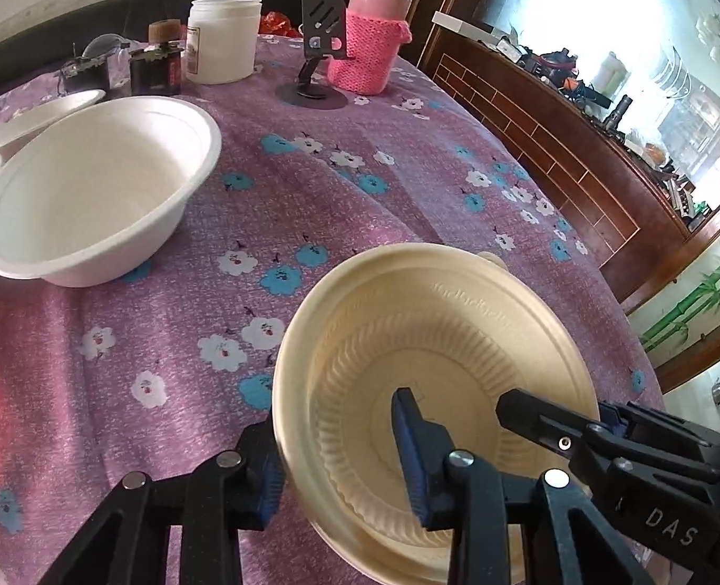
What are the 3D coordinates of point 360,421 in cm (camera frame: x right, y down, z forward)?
(0.1, 5.6, 13.4)

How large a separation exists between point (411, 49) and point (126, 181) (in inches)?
62.89

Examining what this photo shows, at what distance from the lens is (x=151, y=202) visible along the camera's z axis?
166mm

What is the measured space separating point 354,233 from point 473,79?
3.559ft

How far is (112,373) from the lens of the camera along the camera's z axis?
0.113m

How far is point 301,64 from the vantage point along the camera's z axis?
0.373 m

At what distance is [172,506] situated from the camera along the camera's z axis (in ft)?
0.189

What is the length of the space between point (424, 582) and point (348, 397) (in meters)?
0.084

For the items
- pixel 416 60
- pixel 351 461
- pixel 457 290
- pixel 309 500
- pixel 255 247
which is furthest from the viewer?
pixel 416 60

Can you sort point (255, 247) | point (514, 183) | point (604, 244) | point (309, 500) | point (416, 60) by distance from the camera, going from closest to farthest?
point (309, 500) → point (255, 247) → point (514, 183) → point (604, 244) → point (416, 60)

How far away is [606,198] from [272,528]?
93.5 cm

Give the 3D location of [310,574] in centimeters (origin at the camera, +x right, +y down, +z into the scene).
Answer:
(-1.8, 11.2, 9.2)

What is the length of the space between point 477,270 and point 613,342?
19.7cm

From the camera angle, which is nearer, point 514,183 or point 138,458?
point 138,458

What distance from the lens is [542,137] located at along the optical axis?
0.750 metres

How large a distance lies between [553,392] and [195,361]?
172 mm

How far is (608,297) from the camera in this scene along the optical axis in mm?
249

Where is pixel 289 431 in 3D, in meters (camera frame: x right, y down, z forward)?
(-0.021, 0.042, 0.090)

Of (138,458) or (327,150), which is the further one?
(327,150)

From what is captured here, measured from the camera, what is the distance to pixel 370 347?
0.146 meters

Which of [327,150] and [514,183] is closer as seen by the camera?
[327,150]

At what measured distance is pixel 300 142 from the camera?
0.803ft

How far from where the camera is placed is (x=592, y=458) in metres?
0.080
